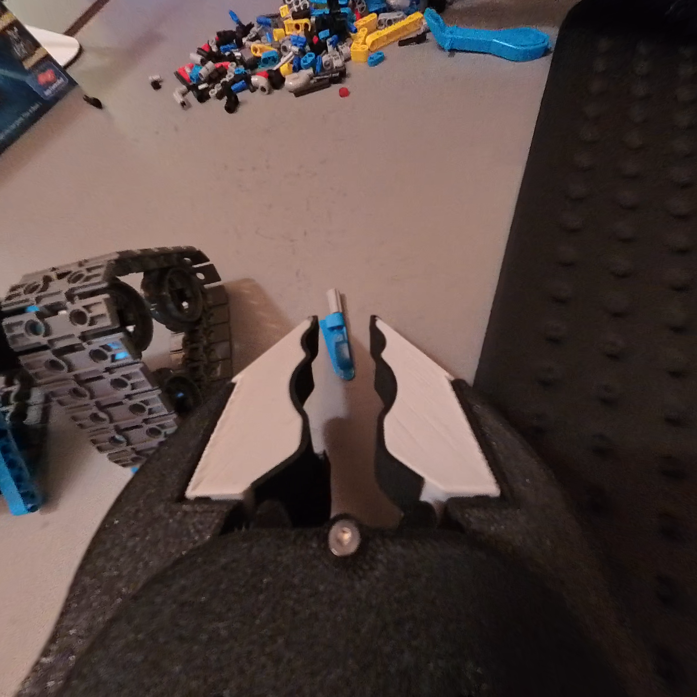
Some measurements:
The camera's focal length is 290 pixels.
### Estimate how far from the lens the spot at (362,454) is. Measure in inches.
Approximately 5.8 inches

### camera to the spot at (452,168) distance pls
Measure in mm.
Approximately 202 millimeters

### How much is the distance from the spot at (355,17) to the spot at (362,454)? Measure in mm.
Approximately 369 millimeters

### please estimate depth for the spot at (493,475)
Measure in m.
Approximately 0.066 meters

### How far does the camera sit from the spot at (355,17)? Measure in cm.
Approximately 26.3 centimeters

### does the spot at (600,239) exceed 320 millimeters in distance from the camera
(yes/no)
No

